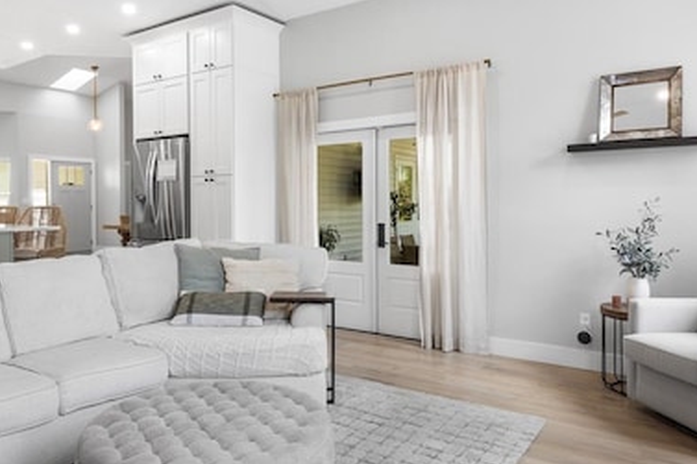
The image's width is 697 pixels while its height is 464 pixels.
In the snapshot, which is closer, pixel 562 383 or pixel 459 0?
pixel 562 383

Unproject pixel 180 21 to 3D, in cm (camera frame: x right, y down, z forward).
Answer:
(-174, -217, 536)

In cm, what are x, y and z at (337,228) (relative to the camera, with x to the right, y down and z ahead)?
(-12, -4, 534)

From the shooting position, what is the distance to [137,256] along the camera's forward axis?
10.9ft

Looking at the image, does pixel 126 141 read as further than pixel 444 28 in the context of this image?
Yes

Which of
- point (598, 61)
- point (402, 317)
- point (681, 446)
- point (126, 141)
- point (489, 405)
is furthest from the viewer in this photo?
point (126, 141)

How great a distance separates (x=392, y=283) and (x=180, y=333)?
2.49 meters

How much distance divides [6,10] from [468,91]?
15.0 ft

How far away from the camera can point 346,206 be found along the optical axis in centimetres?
529

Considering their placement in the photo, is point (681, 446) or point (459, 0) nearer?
point (681, 446)

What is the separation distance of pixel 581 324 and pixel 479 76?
6.81 feet

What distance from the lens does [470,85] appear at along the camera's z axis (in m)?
4.39

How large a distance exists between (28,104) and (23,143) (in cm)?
66

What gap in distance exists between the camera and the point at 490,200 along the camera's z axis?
4.46 m

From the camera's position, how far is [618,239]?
3.75 meters

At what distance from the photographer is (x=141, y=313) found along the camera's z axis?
10.5 ft

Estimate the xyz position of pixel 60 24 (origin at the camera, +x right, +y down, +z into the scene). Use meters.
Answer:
(-3.12, -2.24, 5.56)

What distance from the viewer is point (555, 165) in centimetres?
420

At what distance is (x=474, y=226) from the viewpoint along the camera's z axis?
4427mm

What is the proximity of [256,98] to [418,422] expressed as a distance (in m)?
3.54

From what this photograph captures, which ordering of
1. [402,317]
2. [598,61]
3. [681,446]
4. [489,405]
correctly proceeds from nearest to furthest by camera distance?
[681,446], [489,405], [598,61], [402,317]

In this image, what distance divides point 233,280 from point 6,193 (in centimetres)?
726

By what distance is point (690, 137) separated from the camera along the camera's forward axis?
11.9 feet
